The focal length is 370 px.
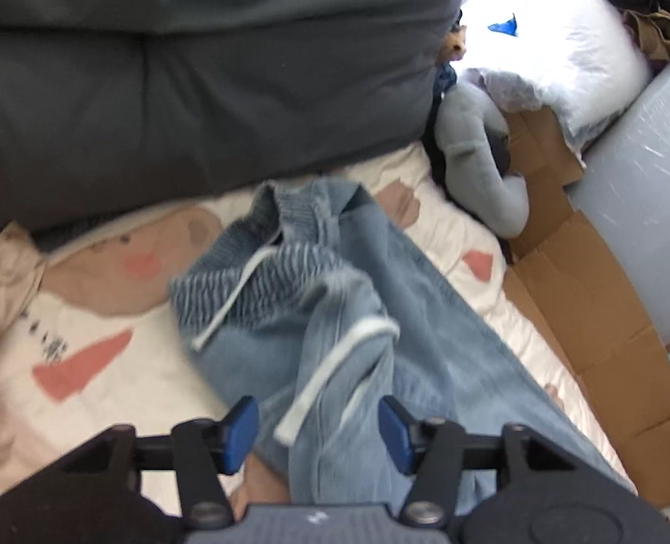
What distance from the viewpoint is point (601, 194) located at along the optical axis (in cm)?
60.8

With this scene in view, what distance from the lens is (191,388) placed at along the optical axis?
27.2cm

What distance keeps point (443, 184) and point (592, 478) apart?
583 mm

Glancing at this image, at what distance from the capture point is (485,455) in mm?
86

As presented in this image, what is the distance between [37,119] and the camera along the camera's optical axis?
7.66 inches

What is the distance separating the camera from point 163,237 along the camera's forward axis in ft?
1.138

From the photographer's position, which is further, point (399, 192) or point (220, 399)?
point (399, 192)

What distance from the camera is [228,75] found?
0.302 metres

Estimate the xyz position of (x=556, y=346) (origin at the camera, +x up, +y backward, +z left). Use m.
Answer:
(-0.145, -0.684, -0.484)

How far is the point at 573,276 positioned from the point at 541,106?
35.7cm

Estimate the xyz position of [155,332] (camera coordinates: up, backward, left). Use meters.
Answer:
(-0.049, -0.286, 0.154)

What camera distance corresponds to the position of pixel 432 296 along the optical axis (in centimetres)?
44.7

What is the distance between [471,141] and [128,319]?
1.660 feet

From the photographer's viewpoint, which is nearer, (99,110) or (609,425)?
(99,110)

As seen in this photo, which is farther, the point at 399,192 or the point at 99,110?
the point at 399,192

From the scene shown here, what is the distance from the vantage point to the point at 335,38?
0.339m

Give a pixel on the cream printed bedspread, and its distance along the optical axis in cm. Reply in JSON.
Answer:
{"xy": [86, 324], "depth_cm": 25.7}

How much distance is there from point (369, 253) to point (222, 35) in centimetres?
27.0

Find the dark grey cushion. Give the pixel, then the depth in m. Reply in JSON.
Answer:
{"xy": [171, 91], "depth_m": 0.279}
